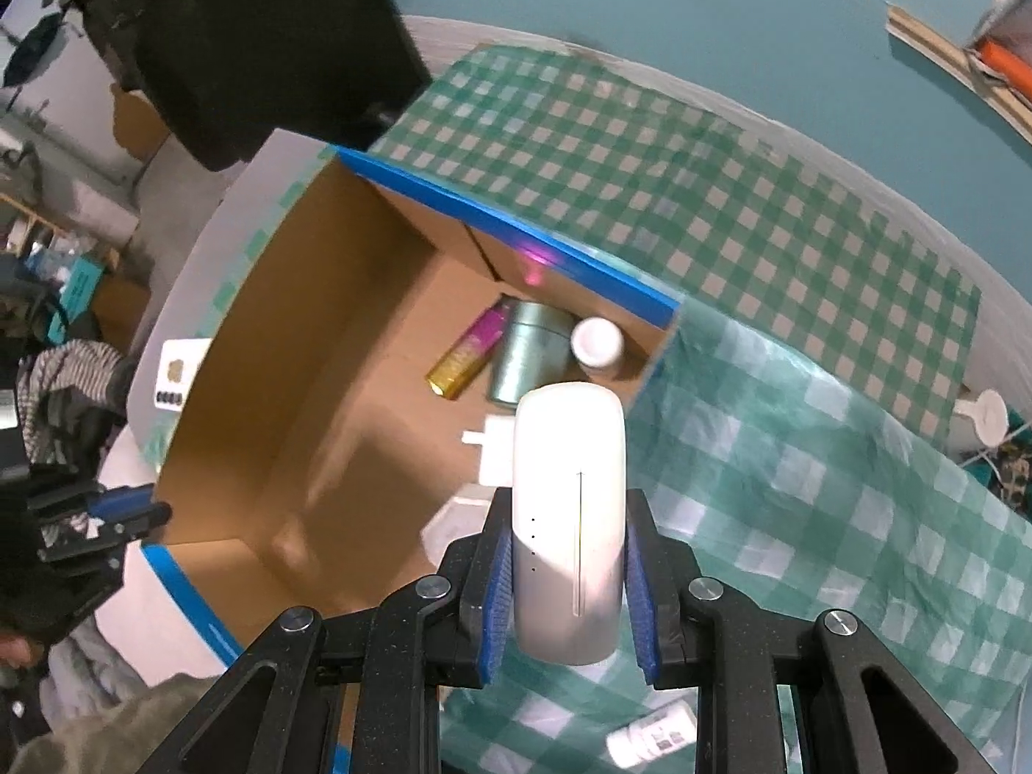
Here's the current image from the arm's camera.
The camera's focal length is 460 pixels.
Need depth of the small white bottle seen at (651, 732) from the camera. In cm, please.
22.1
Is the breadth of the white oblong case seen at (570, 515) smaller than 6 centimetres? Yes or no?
yes
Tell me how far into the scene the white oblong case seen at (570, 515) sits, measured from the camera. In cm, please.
9.8
